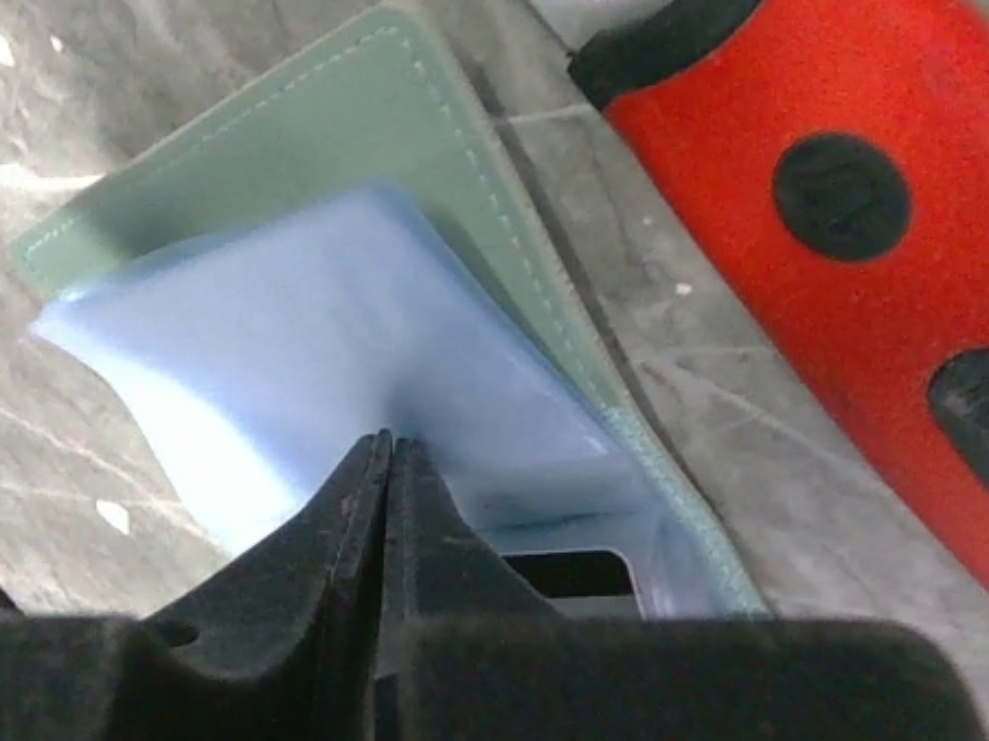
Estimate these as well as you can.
Ignoring sideways offset, the card holder located at column 248, row 191 is ahead of the fingertips along the tool axis by 3 centimeters.
To center on the card holder located at column 248, row 191, the arm must translate left.
The left-right offset of the wrench located at column 972, row 299 with respect to the end effector is 6 centimeters to the right.
